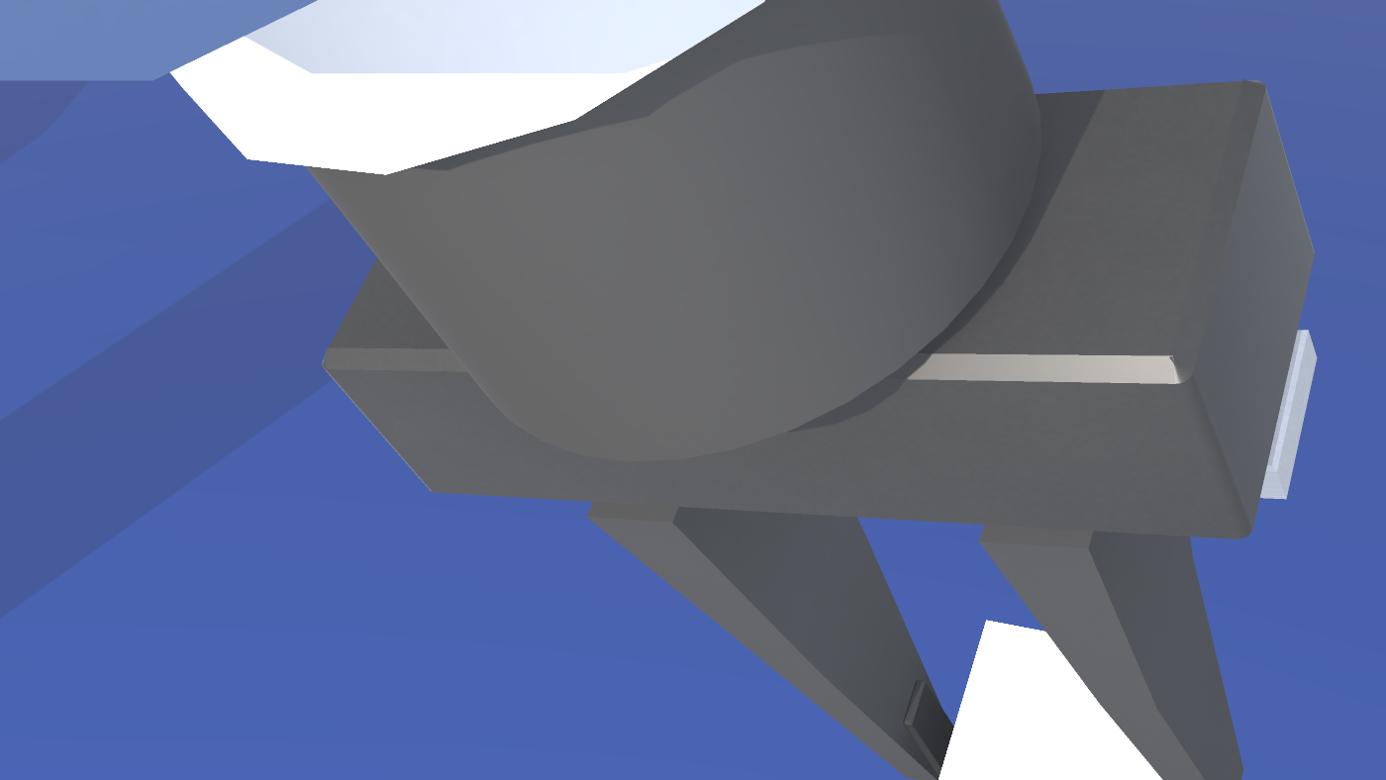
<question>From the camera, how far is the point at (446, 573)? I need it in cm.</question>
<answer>75.2cm</answer>
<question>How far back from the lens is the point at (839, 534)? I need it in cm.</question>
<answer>28.5cm</answer>
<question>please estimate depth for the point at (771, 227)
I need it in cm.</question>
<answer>17.7cm</answer>
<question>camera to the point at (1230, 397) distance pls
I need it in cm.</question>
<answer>19.4cm</answer>
